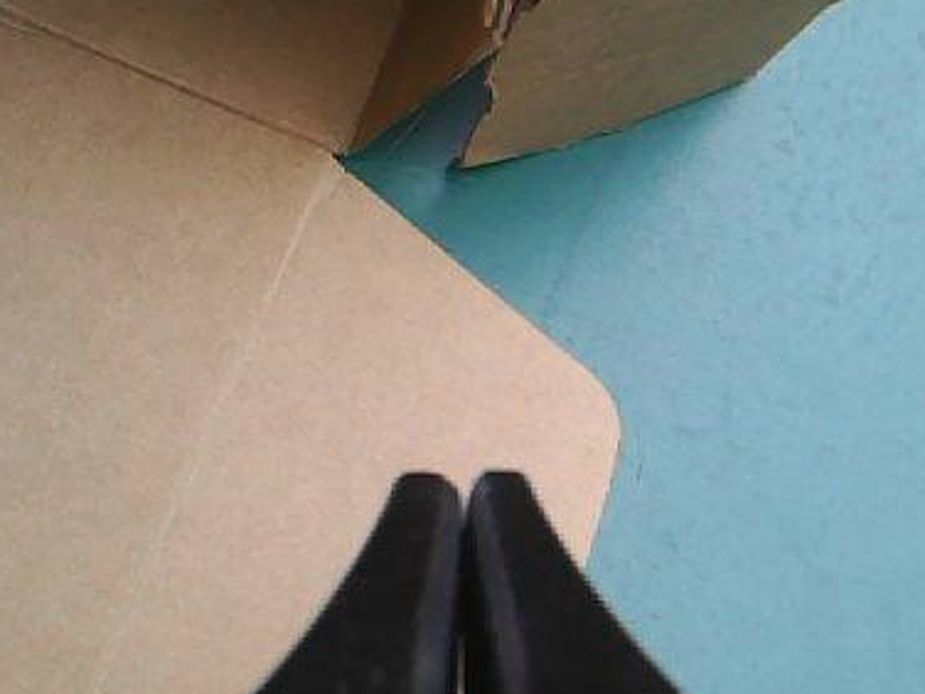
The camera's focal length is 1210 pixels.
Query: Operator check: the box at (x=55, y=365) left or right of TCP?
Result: Left
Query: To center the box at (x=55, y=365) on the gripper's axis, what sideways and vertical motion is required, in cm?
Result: Left: 9.2 cm, then down: 5.4 cm
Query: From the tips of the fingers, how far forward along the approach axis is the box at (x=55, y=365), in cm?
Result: Roughly 15.1 cm
